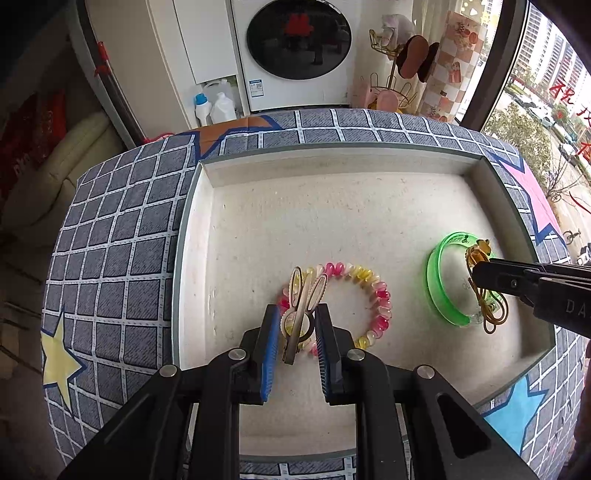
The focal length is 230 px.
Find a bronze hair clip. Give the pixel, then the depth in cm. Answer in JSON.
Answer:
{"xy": [300, 295], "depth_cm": 13.7}

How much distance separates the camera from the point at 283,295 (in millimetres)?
149

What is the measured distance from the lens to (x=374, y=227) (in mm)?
171

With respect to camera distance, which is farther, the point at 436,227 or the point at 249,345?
the point at 436,227

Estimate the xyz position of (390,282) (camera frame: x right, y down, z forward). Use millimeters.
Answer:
(66, 21, 151)

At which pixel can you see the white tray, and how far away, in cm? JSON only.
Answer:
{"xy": [332, 162], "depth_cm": 18.4}

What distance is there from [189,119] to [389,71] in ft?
3.555

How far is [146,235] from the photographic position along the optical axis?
0.180 meters

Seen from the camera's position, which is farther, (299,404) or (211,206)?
(211,206)

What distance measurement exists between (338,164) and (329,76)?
1.134 metres

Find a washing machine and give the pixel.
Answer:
(299, 40)

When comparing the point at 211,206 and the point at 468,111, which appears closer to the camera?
the point at 211,206

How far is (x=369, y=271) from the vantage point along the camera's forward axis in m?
0.149

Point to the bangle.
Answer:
(436, 280)

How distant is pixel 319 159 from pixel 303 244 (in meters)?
0.075

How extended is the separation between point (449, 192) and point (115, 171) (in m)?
0.408

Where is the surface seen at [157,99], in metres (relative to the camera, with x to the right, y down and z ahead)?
(-0.580, -0.634, 0.648)

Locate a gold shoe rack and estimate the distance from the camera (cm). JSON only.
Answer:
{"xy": [393, 69], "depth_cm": 81.1}

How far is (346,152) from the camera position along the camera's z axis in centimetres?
17.5

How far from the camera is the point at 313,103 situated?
1.099 m

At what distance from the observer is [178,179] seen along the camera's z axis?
0.680 feet

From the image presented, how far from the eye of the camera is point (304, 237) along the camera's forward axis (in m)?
0.169

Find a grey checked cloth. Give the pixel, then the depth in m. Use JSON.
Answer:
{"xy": [122, 229], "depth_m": 0.185}
